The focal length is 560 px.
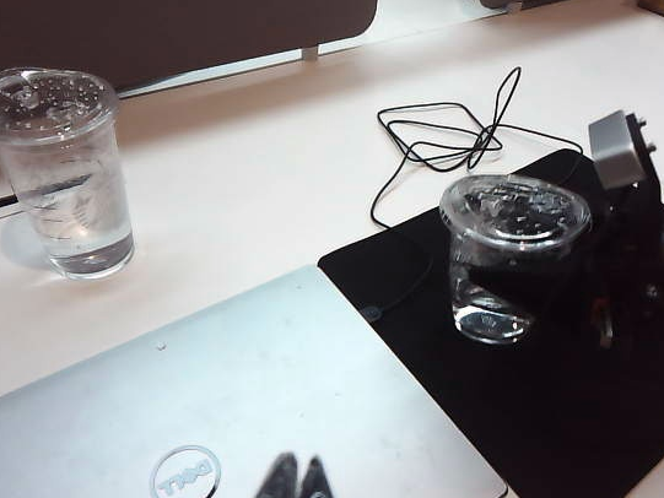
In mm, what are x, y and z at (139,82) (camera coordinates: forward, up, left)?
(667, 195, 225)

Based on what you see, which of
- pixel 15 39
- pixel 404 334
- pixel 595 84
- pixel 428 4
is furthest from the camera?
pixel 428 4

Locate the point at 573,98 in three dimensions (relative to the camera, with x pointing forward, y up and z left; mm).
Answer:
(746, 203, -327)

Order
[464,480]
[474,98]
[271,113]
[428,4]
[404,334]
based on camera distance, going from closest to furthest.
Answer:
1. [464,480]
2. [404,334]
3. [271,113]
4. [474,98]
5. [428,4]

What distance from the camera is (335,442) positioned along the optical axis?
1.172 feet

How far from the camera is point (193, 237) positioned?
51.5 centimetres

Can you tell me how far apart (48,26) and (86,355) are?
13.87 inches

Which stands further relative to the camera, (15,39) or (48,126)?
(15,39)

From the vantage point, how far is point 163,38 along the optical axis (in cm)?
64.5

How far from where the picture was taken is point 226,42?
688 mm

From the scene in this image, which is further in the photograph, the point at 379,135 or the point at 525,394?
the point at 379,135

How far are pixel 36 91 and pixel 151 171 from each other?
18.8 cm

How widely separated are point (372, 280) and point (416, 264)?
4.6 cm

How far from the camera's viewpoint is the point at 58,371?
0.385m

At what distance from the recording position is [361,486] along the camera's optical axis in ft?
1.110

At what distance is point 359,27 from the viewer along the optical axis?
2.566 ft

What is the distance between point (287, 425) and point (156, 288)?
0.579ft

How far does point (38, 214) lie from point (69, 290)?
0.076m

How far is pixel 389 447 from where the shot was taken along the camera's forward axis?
1.170 feet

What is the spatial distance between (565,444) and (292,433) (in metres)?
0.188

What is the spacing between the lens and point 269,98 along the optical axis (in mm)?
702

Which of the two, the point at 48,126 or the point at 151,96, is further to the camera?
the point at 151,96

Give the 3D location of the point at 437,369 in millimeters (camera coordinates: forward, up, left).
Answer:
(419, -92, -80)
